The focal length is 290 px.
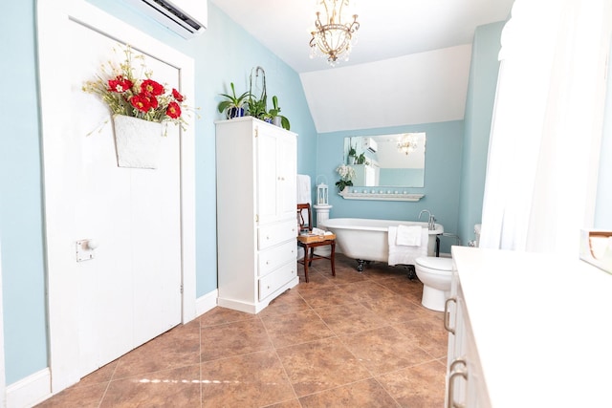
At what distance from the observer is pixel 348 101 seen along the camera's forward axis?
4.37 m

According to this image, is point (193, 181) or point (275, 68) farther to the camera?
point (275, 68)

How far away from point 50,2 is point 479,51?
11.1ft

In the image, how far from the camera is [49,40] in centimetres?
149

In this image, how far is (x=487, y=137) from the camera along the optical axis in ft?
9.31

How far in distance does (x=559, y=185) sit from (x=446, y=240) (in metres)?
3.23

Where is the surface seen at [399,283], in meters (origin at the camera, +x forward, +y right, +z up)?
(3.38, 1.08, -0.92)

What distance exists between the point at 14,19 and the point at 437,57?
12.5ft

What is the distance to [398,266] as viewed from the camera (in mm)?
3994

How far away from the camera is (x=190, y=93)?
7.72ft

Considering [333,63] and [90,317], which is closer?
[90,317]

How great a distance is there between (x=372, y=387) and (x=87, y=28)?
2.63 meters

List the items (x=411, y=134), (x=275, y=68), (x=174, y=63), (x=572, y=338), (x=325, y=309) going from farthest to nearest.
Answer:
(x=411, y=134)
(x=275, y=68)
(x=325, y=309)
(x=174, y=63)
(x=572, y=338)

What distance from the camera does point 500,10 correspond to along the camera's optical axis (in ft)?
8.65

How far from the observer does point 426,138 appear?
4359 millimetres

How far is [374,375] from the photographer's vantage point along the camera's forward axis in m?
1.73

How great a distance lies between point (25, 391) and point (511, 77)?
10.5 ft

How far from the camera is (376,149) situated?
4.67 m

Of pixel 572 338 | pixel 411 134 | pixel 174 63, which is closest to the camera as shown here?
pixel 572 338

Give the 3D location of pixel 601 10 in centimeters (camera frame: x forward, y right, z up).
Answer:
(110, 112, 73)

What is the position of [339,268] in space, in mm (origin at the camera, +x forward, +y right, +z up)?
(3967, 463, -874)

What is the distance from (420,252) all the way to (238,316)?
7.05 ft

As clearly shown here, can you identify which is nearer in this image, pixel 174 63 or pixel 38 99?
pixel 38 99
